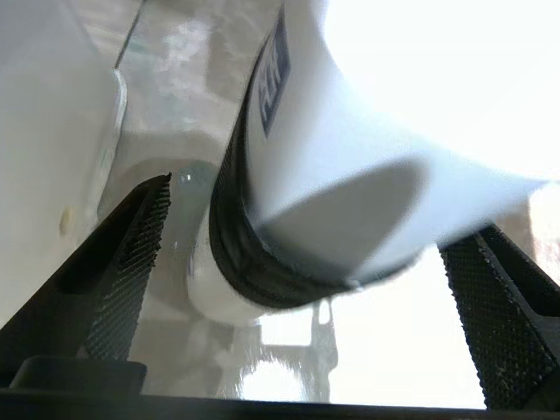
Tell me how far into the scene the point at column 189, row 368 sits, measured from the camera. Roughly 23.4cm.
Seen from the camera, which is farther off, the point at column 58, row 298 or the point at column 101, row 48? I'd go with the point at column 101, row 48.
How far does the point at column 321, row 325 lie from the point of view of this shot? 26.8cm, roughly.
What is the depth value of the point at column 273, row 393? 24.3cm, roughly.
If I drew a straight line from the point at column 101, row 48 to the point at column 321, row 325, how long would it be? The distance is about 27.4cm.
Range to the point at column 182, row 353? Depth: 23.5cm.
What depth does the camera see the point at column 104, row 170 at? Its depth is about 25.7cm.
